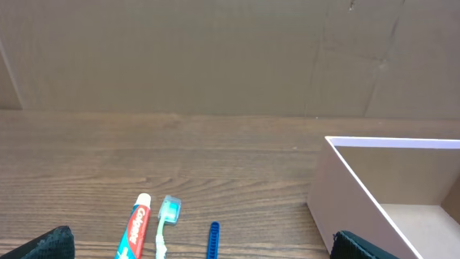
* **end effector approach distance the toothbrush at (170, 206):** 0.20 m.
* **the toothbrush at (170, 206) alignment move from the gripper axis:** Left by 0.04 m; down by 0.14 m.
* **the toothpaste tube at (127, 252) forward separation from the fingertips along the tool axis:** 0.12 m.
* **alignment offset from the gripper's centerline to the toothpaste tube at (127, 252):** Left by 0.08 m; down by 0.14 m.
